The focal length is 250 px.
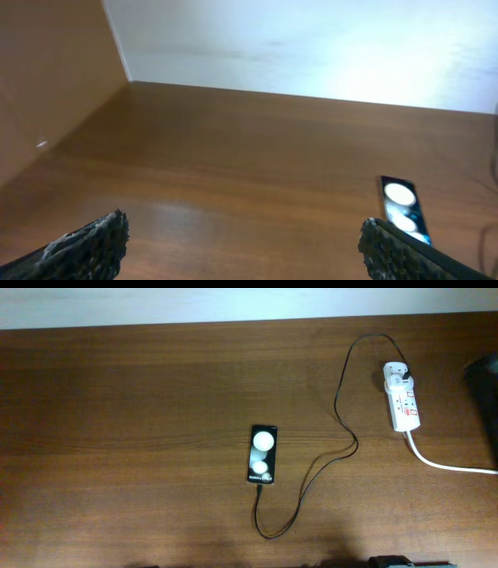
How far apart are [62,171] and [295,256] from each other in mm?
530

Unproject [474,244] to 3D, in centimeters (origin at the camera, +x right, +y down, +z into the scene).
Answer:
(40.6, 18.7, 45.1)

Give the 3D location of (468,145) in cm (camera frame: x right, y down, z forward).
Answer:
(59.7, 1.3, 68.1)

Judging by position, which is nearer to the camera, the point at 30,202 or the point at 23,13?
the point at 30,202

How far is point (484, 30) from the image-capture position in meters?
0.68

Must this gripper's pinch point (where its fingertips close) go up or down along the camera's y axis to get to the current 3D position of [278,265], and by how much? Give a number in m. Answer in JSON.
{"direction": "down", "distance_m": 0.172}

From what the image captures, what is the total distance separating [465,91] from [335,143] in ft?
1.60

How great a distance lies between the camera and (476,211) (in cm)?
50.8

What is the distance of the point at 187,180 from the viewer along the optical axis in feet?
1.81

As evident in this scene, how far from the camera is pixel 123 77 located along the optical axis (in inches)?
35.16

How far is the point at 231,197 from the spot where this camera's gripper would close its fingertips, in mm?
434

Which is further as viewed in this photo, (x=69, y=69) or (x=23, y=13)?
(x=69, y=69)

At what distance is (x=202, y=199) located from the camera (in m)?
0.51

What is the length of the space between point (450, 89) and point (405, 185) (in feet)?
1.48

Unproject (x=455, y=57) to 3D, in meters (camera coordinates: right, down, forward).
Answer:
(0.597, -0.240, 0.727)

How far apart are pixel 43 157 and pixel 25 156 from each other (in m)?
0.04

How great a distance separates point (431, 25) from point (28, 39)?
100.0 centimetres

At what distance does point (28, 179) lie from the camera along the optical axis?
1.772 feet

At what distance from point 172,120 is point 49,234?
39.2cm

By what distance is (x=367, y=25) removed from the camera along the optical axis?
0.71m

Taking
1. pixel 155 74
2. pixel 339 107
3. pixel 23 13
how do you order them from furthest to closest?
pixel 155 74
pixel 339 107
pixel 23 13

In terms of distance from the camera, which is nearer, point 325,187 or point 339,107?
point 325,187

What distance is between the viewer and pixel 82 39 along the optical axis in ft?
2.29

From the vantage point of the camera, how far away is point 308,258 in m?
0.42

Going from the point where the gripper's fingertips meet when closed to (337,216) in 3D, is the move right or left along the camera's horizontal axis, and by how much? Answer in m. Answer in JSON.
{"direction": "right", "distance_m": 0.174}

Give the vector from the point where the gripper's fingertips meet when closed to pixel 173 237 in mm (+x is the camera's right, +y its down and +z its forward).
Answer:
(-133, 138, 351)

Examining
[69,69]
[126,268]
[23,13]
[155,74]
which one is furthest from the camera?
[155,74]
